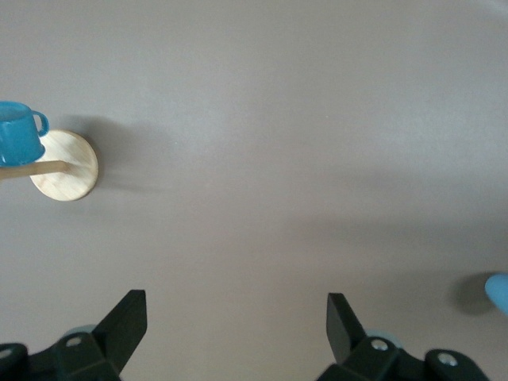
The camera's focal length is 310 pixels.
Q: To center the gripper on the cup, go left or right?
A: Left
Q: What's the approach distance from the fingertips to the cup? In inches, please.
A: 10.8 in
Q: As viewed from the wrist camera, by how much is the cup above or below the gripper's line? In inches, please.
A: Up: 4.0 in
